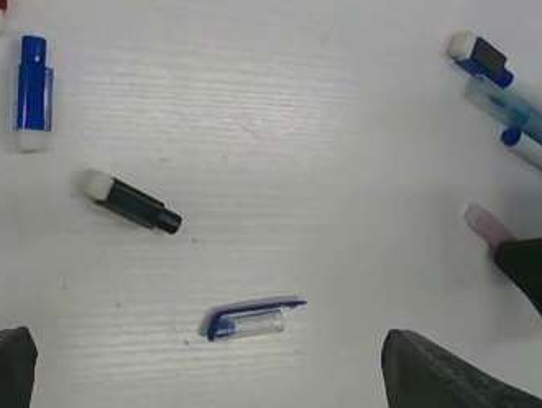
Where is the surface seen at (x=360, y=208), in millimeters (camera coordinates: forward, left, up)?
(314, -43, -3)

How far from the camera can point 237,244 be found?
0.929 feet

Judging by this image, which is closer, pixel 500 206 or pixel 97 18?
pixel 97 18

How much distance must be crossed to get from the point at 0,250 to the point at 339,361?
0.551 feet

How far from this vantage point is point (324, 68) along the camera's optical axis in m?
0.30

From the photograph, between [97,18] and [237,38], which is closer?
[97,18]

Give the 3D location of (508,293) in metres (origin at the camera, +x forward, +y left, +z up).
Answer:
(0.369, -0.134, -0.051)

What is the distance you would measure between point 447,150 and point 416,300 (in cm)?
7.8

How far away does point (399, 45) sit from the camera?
12.55 inches

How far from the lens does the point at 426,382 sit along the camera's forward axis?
0.12 meters

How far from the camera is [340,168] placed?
307mm

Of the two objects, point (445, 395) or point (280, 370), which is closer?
point (445, 395)

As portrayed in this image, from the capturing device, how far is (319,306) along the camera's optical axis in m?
0.31

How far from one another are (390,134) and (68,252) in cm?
16.3

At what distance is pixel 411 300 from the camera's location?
1.096ft

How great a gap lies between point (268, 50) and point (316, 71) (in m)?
0.03

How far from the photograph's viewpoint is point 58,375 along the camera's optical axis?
24.7cm
